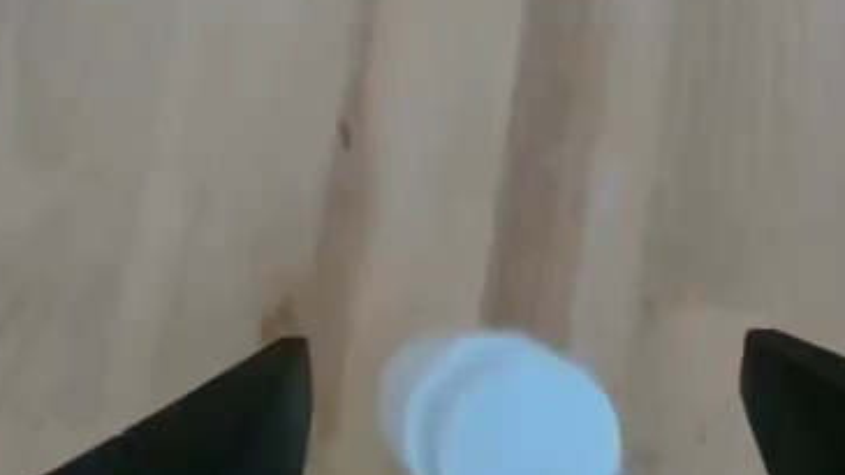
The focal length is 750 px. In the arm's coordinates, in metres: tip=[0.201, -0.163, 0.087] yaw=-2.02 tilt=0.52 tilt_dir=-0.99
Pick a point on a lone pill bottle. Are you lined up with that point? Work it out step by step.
Lone pill bottle: pixel (501, 443)
Where the gripper would land: (383, 327)
Error right in the image ≈ 0.010 m
Error up in the image ≈ -0.020 m
Image right, in the arm's axes = (cos(yaw), sin(yaw)) = (cos(-2.02), sin(-2.02)) = (-0.434, -0.901)
Image up, in the arm's axes = (-sin(yaw), cos(yaw)) = (0.901, -0.434)
Move = error right × image right + error up × image up = 0.010 × (-0.434, -0.901) + (-0.020) × (0.901, -0.434) = (-0.022, 0.000) m
New position = tip + move = (0.201, -0.163) + (-0.022, 0.000) = (0.179, -0.163) m
Length of the move = √((-0.022)² + 0.000²) = 0.022 m
Lined up (within 0.02 m)? 0.022 ≥ 0.02, so no
